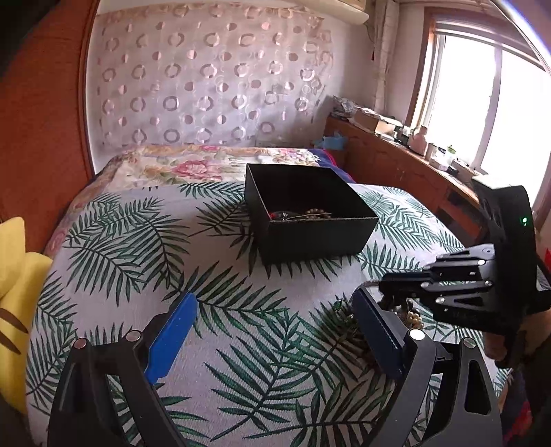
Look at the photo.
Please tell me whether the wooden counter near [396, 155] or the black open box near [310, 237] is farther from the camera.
The wooden counter.
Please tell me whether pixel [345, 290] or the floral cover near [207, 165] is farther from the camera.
The floral cover near [207, 165].
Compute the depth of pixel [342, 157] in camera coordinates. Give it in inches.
71.9 inches.
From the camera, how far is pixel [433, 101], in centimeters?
127.0 centimeters.
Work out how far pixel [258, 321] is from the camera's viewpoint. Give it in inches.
6.5 inches.
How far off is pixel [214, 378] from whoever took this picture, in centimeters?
12.2 centimeters.
